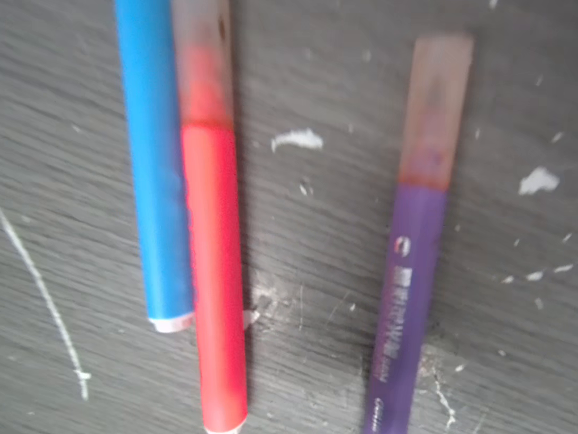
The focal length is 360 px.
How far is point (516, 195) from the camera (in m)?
0.11
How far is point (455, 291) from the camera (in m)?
0.12
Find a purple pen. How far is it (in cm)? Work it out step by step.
Position in the image: (443, 54)
Endpoints: (388, 247), (437, 255)
Size in pixels = √((437 − 388)² + (255 − 247)²) = 50 px
Physical size ≈ 1.5 cm
Depth = focal length × physical size / size in pixels = 360 × 1.5 / 50 = 10.8 cm
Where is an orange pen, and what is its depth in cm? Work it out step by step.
Position in the image: (199, 1)
Endpoints: (188, 204), (237, 201)
Size in pixels = √((237 − 188)² + (204 − 201)²) = 49 px
Physical size ≈ 1.4 cm
Depth = focal length × physical size / size in pixels = 360 × 1.4 / 49 = 10.3 cm
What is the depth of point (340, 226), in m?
0.12
